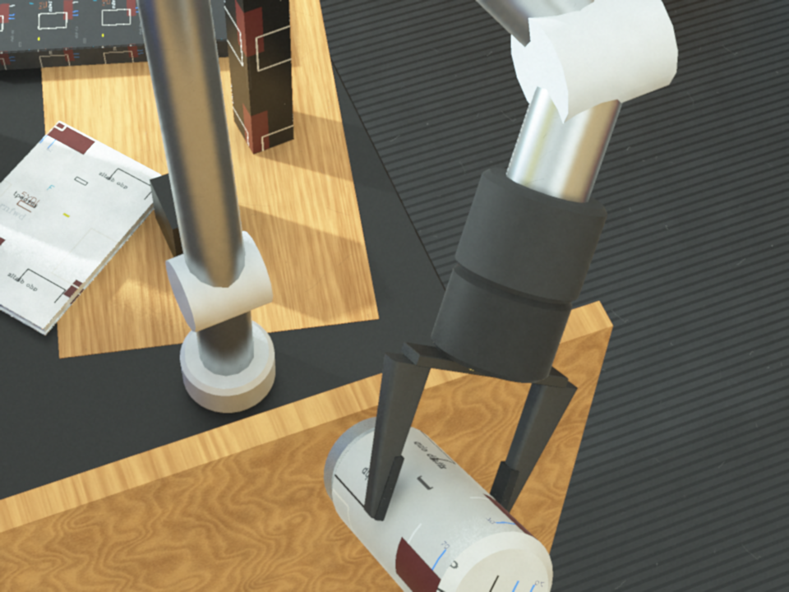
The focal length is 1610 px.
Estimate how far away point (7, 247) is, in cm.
132.5
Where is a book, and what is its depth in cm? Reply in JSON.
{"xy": [65, 222], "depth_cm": 134.1}
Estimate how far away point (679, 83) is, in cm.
231.8
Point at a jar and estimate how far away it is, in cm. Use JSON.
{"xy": [434, 521], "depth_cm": 79.2}
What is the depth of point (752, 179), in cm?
222.8
